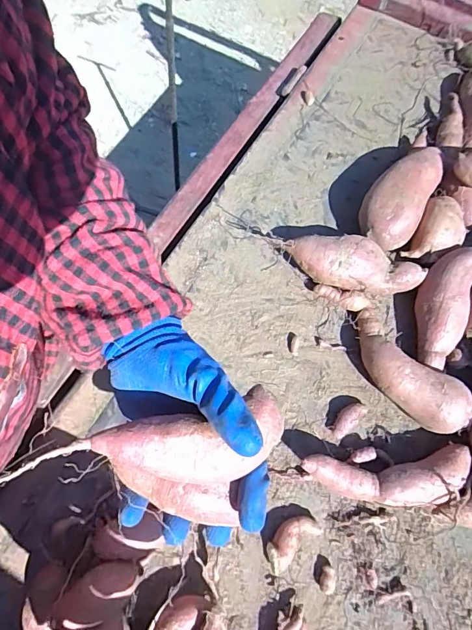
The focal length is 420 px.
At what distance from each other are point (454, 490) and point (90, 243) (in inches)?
15.15

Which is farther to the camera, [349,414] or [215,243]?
[215,243]

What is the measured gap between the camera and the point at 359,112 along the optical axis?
0.606 metres

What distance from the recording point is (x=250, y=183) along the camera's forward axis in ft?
1.844

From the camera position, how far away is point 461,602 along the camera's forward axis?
0.397 meters

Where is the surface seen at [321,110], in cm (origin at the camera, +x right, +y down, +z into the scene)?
(12.3, -29.4, 60.6)

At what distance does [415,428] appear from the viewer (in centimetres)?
45.7

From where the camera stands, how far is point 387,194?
0.474 m

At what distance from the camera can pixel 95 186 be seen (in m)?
0.306

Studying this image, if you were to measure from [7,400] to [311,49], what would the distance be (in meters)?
0.707

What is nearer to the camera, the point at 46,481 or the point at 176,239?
the point at 46,481

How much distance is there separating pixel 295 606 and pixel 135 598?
0.149m

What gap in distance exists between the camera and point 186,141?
147.2 centimetres

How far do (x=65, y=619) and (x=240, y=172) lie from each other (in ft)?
1.686

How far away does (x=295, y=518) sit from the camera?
16.11 inches

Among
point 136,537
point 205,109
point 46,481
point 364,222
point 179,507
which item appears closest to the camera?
point 179,507

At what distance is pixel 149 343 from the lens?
0.292m

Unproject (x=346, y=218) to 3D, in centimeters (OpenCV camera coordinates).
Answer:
(14.2, -12.4, 54.2)

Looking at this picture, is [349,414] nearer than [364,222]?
Yes

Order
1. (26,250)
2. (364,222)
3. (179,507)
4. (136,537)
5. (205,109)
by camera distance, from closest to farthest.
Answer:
(26,250) → (179,507) → (136,537) → (364,222) → (205,109)

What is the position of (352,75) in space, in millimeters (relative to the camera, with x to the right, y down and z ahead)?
(175, -361, 636)

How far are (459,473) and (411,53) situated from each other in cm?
60.2

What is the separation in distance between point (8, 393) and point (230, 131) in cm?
51.8
